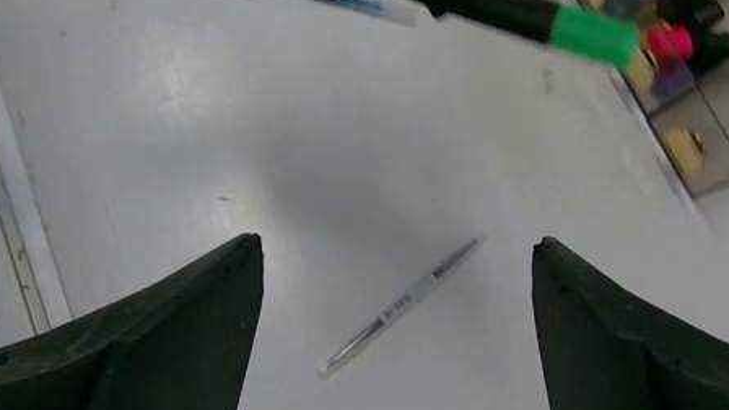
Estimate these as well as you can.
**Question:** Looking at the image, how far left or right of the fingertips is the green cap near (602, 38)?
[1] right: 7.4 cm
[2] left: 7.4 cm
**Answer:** 1

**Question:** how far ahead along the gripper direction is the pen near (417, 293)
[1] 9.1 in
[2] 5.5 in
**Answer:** 2

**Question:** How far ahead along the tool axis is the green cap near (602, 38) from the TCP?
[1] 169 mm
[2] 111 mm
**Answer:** 2

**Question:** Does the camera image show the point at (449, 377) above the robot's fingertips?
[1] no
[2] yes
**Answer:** 1

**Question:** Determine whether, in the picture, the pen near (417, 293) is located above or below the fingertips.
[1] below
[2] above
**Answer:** 1

